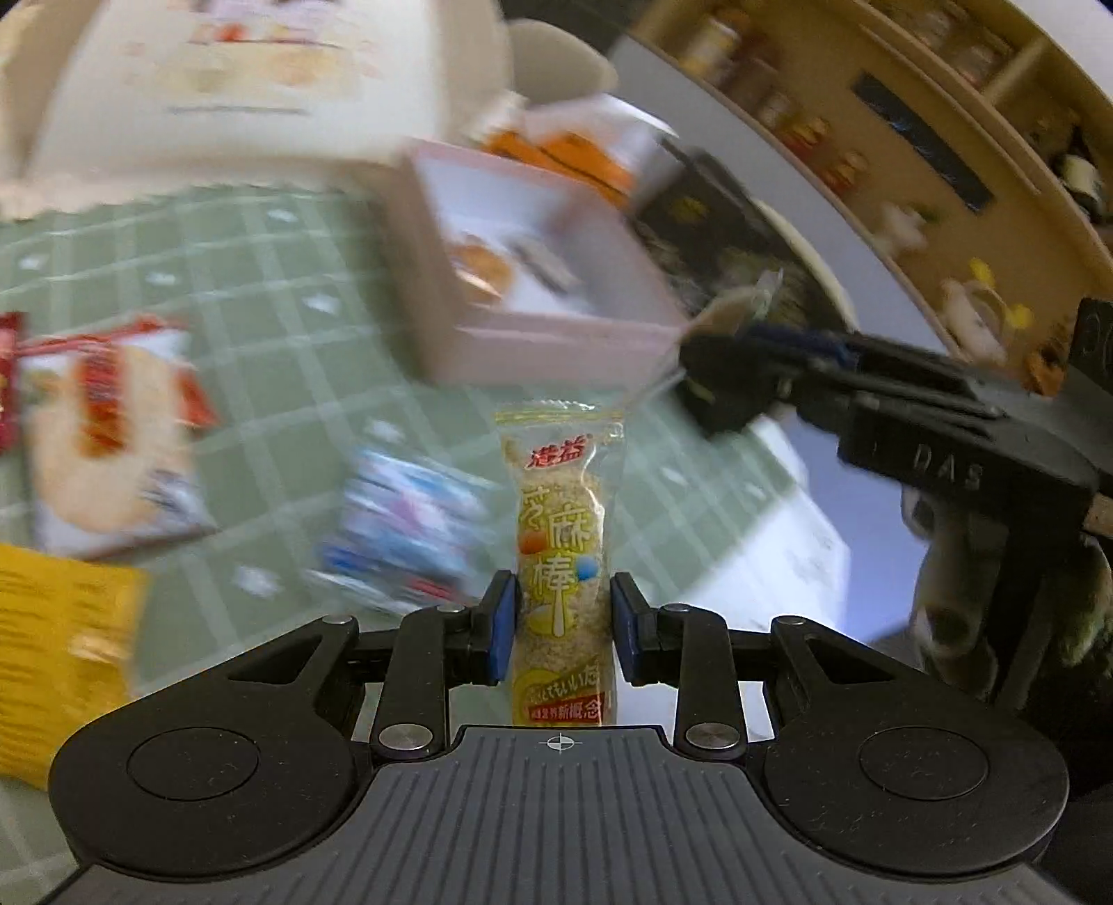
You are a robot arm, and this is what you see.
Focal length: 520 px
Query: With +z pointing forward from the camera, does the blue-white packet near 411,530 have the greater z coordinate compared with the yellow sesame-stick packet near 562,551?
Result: yes
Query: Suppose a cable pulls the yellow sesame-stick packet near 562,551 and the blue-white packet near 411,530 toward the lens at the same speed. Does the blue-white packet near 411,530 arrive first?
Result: no
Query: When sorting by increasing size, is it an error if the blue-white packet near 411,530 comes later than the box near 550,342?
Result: yes
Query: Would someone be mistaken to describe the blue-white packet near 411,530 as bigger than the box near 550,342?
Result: yes
